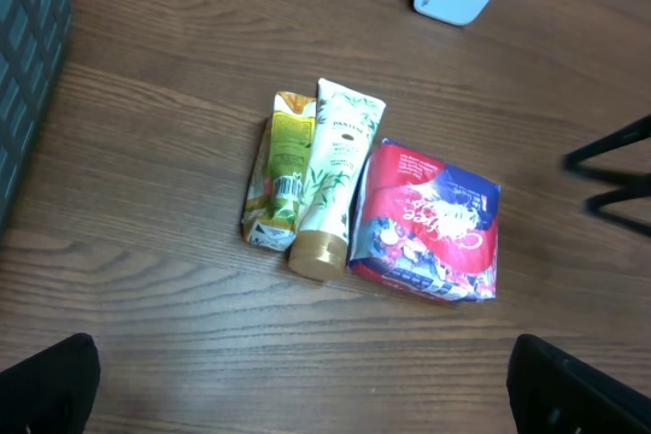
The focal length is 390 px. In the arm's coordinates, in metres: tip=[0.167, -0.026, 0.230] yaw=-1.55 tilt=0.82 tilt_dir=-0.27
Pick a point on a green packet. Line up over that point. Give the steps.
Green packet: pixel (275, 188)
Going straight down, the gripper lands at: (207, 350)
Offset right in the picture ~ 0.039 m
Offset up in the picture ~ 0.122 m
Picture right, in the arm's axes = (cos(yaw), sin(yaw)) = (cos(-1.55), sin(-1.55)) = (0.021, -1.000)
Picture up, in the arm's axes = (-sin(yaw), cos(yaw)) = (1.000, 0.021)
Move = offset right * picture right + offset up * picture up = 0.039 * (0.021, -1.000) + 0.122 * (1.000, 0.021) = (0.123, -0.036) m
New position = tip + move = (0.167, -0.026) + (0.123, -0.036) = (0.290, -0.062) m
Length of the move = sqrt(0.123**2 + (-0.036)**2) = 0.128 m
Lined up before the move (within 0.02 m)? 0.128 >= 0.02, so no
